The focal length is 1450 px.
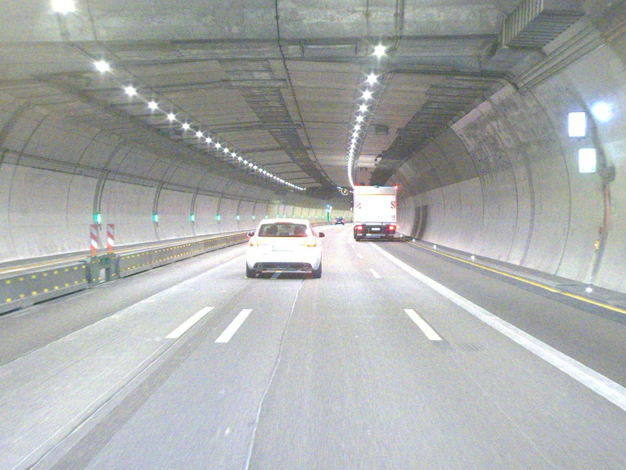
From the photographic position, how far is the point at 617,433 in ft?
33.8

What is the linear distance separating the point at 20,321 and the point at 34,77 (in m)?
15.9

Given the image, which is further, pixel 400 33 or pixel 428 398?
pixel 400 33

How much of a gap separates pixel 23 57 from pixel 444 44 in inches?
387

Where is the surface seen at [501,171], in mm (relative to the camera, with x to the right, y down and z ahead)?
(6704, -2262, 51532)

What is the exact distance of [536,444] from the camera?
9854mm

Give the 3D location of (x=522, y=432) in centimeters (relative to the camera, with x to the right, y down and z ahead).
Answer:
(149, 140, 1036)

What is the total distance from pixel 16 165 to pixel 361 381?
3190 cm

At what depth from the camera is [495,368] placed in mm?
14660

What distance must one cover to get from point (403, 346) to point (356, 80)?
23814mm

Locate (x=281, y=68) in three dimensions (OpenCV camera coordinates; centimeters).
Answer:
(-81, -422, 3710)

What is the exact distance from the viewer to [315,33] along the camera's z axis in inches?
1219

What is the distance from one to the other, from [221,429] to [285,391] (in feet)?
7.35

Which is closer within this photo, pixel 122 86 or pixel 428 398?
pixel 428 398

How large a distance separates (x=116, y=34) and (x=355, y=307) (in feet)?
32.8

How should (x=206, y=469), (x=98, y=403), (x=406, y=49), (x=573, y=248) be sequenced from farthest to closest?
(x=573, y=248), (x=406, y=49), (x=98, y=403), (x=206, y=469)

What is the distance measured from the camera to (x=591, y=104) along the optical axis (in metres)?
31.0

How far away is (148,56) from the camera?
34.1 m

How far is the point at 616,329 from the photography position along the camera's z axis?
19.7 metres

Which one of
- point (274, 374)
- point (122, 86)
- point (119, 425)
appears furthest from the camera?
point (122, 86)

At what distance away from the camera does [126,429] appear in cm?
1042

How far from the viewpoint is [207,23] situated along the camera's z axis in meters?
30.7
